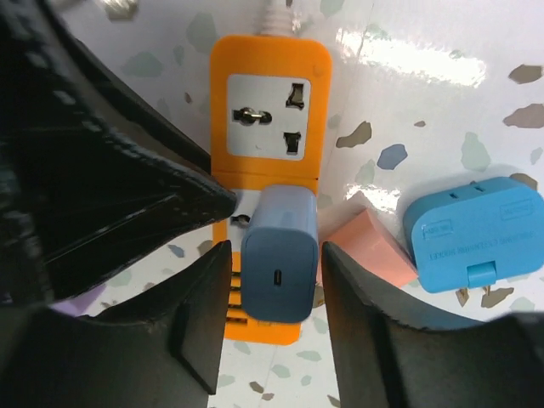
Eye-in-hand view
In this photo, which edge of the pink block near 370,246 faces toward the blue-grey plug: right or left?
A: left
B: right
A
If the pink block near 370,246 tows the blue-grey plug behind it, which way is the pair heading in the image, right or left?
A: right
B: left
A
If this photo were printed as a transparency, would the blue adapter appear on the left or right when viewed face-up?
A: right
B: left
A
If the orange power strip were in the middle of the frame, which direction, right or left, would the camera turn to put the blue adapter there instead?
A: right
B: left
A
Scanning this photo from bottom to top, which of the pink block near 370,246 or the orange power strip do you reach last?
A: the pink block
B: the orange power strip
B
